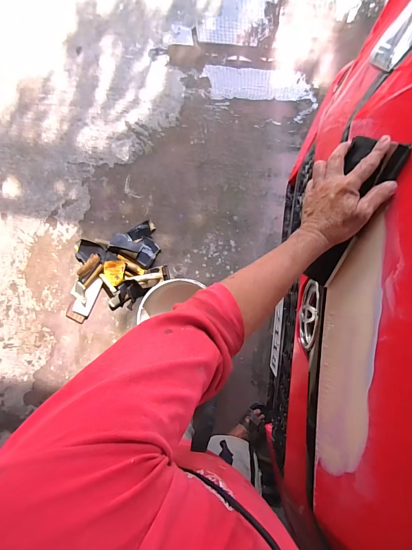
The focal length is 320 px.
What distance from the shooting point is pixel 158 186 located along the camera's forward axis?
4.853 feet

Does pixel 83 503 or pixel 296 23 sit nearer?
pixel 83 503

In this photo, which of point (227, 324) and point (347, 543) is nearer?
point (227, 324)

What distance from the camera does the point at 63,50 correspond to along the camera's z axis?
152.6 cm

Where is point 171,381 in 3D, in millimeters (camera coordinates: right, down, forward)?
(-33, 102, 298)

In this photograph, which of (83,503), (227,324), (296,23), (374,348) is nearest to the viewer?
(83,503)

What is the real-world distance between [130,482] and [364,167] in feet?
1.56

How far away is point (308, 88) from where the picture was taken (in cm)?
141.3

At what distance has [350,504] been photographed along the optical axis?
0.47 m

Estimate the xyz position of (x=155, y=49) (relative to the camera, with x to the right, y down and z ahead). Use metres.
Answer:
(-0.229, -1.015, 1.501)

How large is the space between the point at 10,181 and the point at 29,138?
0.711 feet

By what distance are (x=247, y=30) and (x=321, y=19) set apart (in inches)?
12.19

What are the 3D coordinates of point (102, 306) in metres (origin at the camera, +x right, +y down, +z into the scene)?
(-0.473, 0.146, 1.442)

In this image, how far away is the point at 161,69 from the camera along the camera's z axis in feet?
4.91

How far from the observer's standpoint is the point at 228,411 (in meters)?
1.38

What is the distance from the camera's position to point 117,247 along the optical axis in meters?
1.43

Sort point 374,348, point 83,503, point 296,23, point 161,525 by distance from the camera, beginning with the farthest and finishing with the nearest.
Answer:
point 296,23 → point 374,348 → point 161,525 → point 83,503

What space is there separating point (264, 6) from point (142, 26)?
0.55 meters

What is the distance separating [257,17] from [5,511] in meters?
1.82

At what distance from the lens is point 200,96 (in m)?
1.46

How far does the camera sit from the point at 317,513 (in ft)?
1.65

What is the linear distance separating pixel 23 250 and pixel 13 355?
0.50m

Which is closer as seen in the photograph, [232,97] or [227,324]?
[227,324]
